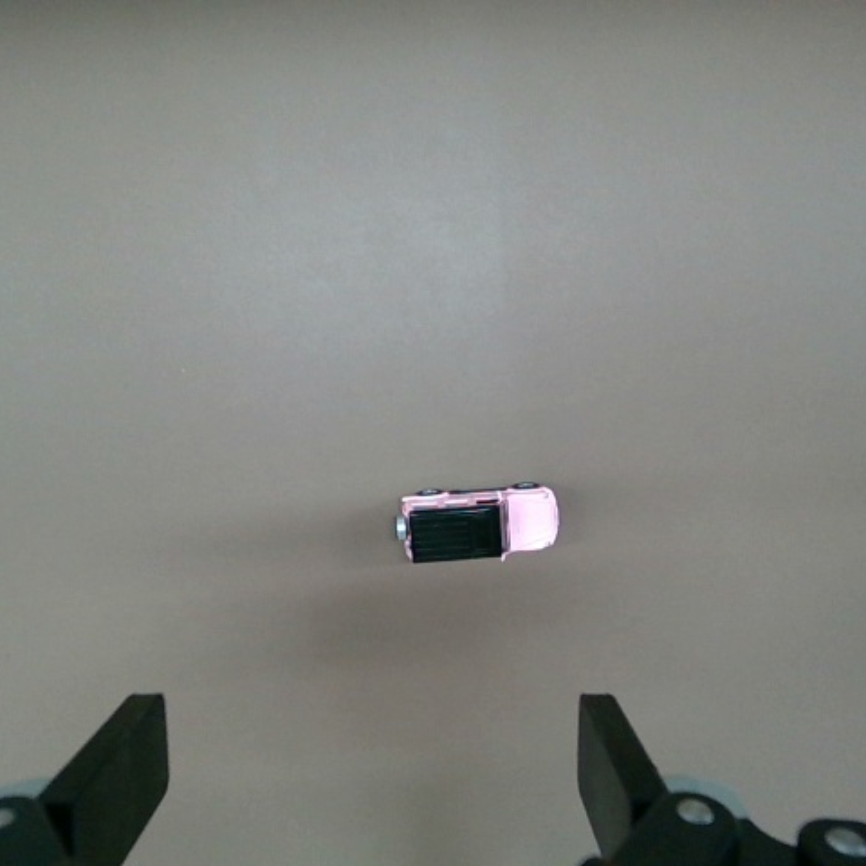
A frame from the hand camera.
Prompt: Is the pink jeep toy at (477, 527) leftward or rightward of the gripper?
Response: right

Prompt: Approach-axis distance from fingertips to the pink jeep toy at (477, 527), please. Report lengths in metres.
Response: 0.376 m

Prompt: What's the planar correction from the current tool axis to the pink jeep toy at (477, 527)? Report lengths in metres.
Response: right by 0.055 m, down by 0.038 m

